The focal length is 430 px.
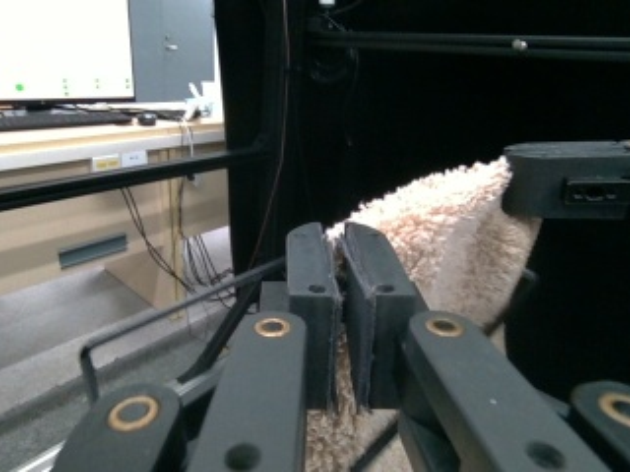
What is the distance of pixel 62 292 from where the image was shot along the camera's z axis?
5.635 ft

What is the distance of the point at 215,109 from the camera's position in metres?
1.566

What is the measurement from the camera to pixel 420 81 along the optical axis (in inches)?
43.19

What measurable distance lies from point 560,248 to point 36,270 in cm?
137.8

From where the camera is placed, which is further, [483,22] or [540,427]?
[483,22]

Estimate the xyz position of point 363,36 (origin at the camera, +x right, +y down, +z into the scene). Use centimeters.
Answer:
(12.1, -51.0, 109.5)

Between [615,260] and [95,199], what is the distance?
134.1 centimetres

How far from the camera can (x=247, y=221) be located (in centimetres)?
136.1

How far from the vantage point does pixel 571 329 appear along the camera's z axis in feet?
3.496

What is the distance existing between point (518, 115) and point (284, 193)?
65.7 cm

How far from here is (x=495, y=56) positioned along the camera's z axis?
0.908m

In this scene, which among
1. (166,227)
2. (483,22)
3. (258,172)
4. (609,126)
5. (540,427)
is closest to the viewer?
(540,427)

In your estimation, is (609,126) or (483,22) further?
(483,22)

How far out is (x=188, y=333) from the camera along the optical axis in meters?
1.549

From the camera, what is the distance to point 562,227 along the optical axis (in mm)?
998

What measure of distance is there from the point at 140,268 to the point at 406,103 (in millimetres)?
1180

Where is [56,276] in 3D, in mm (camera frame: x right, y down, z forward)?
(-773, 120, 1225)

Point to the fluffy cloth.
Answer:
(441, 236)
